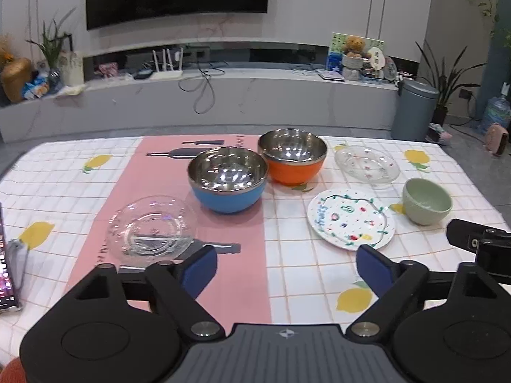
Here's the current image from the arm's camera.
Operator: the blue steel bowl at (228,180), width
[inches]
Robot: About 4.7 in, judging by the image.
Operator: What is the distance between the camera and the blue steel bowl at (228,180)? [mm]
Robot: Maybe 452 mm.
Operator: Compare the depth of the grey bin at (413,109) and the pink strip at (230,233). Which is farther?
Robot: The grey bin, I'd say.
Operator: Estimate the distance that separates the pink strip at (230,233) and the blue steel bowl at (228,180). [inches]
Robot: Straight line: 3.7 in.
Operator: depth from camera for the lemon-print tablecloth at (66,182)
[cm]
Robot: The lemon-print tablecloth at (66,182) sits about 46.1 cm away.
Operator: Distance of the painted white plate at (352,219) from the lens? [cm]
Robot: That's 45.1 cm.
